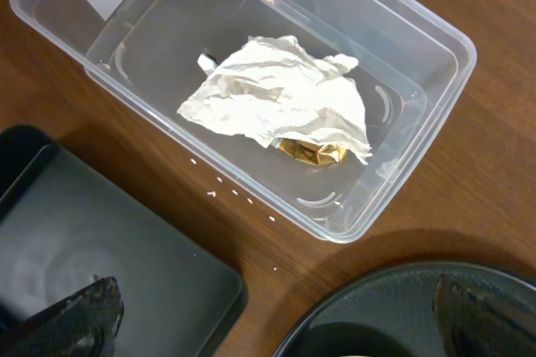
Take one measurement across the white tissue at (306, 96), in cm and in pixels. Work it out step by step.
Real size ≈ 15.0 cm
Endpoints: (206, 79), (364, 106)
Apparent size = sqrt((364 - 206)^2 + (106 - 79)^2) = 160 px
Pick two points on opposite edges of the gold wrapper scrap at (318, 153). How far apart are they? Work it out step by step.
Real size ≈ 6.2 cm
Endpoints: (279, 149), (344, 157)
Apparent size = sqrt((344 - 279)^2 + (157 - 149)^2) = 65 px
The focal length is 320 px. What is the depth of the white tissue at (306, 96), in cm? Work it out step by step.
Distance = focal length * real size / apparent size = 320 * 15.0 / 160 = 30.0 cm
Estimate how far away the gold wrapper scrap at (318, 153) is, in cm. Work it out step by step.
Distance = focal length * real size / apparent size = 320 * 6.2 / 65 = 30.5 cm
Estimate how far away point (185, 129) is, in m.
0.336
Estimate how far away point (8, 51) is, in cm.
34.7
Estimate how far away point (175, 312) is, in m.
0.311
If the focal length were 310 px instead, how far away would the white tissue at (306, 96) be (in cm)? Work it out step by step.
Distance = focal length * real size / apparent size = 310 * 15.0 / 160 = 29.1 cm
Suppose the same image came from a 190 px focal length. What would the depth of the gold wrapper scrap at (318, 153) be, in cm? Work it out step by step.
Distance = focal length * real size / apparent size = 190 * 6.2 / 65 = 18.1 cm
